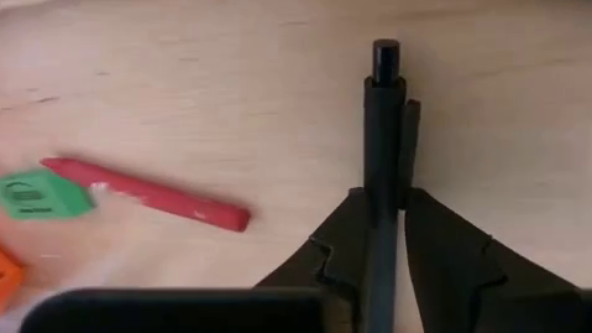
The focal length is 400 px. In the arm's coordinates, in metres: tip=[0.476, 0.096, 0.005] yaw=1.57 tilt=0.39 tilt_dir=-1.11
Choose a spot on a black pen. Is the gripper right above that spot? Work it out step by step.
Black pen: at (383, 145)
Going straight down, the gripper lands at: (392, 203)
Offset right in the picture ≈ -0.002 m
Offset up in the picture ≈ 0.019 m
Picture right, in the arm's axes = (cos(yaw), sin(yaw)) = (cos(1.57), sin(1.57)) = (0.001, 1.000)
Picture up, in the arm's axes = (-sin(yaw), cos(yaw)) = (-1.000, 0.001)
Move = offset right · picture right + offset up · picture up = -0.002 · (0.001, 1.000) + 0.019 · (-1.000, 0.001) = (-0.019, -0.002) m
Goal = tip + move = (0.476, 0.096) + (-0.019, -0.002) = (0.457, 0.094) m
Length of the move = √((-0.019)² + (-0.002)²) = 0.019 m
Lined up (within 0.02 m)? 0.019 < 0.02, so yes
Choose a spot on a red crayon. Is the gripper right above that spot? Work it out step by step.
Red crayon: at (147, 193)
Going straight down, the gripper lands at: (392, 203)
Offset right in the picture ≈ -0.088 m
Offset up in the picture ≈ -0.020 m (as if seen from straight overhead; perspective puts the point's pixel above the landing spot)
Picture right, in the arm's axes = (cos(yaw), sin(yaw)) = (cos(1.57), sin(1.57)) = (0.001, 1.000)
Picture up, in the arm's axes = (-sin(yaw), cos(yaw)) = (-1.000, 0.001)
Move = offset right · picture right + offset up · picture up = -0.088 · (0.001, 1.000) + (-0.020) · (-1.000, 0.001) = (0.020, -0.088) m
Goal = tip + move = (0.476, 0.096) + (0.020, -0.088) = (0.496, 0.008) m
Length of the move = √(0.020² + (-0.088)²) = 0.090 m
Lined up (within 0.02 m)? 0.090 ≥ 0.02, so no
